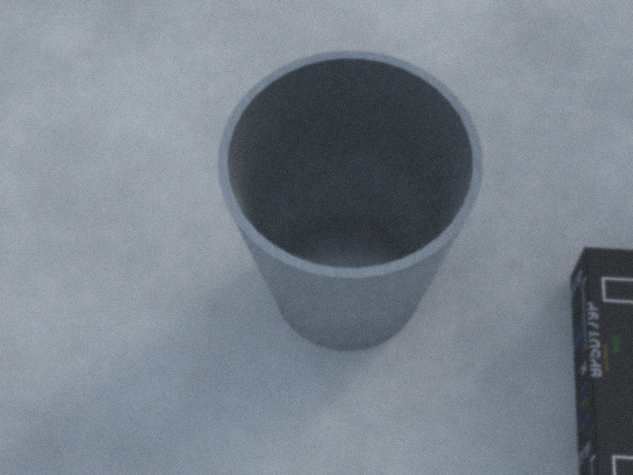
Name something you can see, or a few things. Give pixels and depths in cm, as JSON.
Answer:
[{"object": "cup", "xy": [349, 190], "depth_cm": 38.2}]

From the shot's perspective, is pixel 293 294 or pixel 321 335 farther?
pixel 321 335

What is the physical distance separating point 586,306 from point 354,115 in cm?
10.4

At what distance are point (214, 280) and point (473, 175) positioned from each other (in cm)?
12.5

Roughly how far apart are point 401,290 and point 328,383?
0.228 ft

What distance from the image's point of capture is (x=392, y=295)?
0.317m

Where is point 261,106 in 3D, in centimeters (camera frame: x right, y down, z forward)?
(-1.7, -4.1, 32.6)

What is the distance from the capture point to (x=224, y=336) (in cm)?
38.0

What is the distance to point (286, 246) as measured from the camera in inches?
15.30

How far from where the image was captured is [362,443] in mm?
361

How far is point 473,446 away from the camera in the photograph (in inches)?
14.17

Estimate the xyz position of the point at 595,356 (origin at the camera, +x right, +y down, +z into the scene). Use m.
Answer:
(0.094, 0.040, 0.346)

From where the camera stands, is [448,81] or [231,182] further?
[448,81]

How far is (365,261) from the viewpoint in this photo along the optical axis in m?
0.389

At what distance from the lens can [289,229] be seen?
38.4cm

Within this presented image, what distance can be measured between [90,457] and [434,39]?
8.76 inches

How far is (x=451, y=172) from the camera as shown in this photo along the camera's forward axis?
0.332 m

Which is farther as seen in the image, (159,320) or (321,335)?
(159,320)
